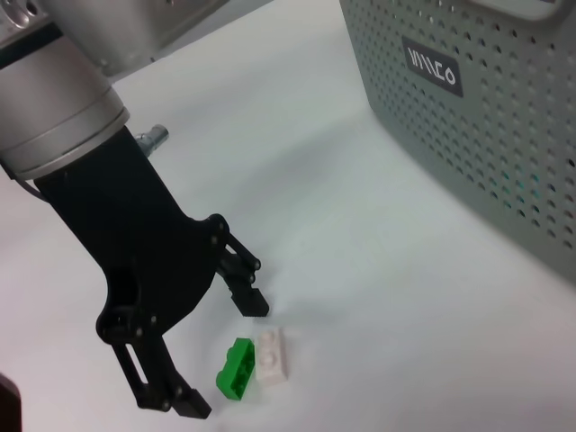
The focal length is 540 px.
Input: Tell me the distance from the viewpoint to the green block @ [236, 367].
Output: It's roughly 12.1 in from the lens.
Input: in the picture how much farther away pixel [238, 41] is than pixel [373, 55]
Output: Roughly 12.2 in.
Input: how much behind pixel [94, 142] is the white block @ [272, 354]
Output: It's 3.4 in farther away.
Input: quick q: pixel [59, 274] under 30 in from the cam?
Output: Yes
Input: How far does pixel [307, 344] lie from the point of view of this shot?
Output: I'd estimate 12.7 in.
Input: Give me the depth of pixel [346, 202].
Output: 15.8 in.
